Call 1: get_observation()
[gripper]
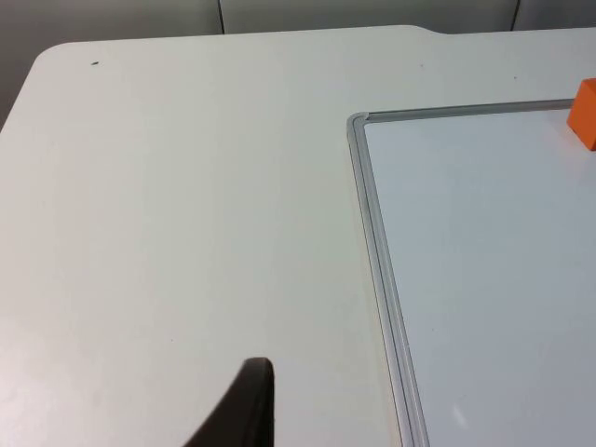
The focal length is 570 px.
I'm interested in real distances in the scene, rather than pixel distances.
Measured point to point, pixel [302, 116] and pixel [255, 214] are 15 cm apart.
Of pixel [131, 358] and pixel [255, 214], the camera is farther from pixel [255, 214].
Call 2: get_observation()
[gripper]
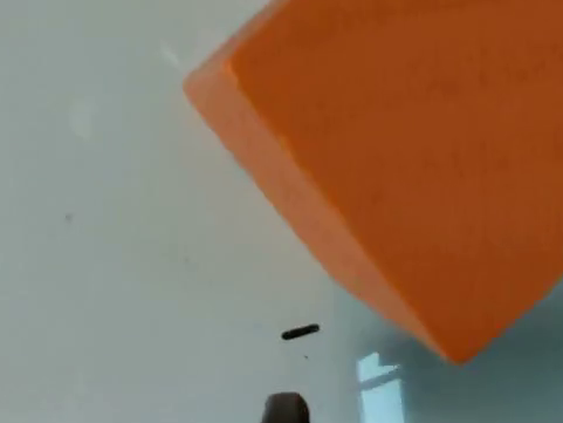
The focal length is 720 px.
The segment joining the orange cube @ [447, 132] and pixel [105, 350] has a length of 8 cm.
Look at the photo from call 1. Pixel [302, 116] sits 62 cm from the camera.
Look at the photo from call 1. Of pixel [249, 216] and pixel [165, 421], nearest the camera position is pixel [165, 421].
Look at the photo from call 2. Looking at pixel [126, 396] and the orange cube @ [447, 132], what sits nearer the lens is the orange cube @ [447, 132].
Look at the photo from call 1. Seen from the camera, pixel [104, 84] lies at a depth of 67 cm.
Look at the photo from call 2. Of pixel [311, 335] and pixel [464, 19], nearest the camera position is pixel [464, 19].
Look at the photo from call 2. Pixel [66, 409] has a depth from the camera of 14 cm.
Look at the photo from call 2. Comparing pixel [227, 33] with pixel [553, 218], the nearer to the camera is pixel [553, 218].
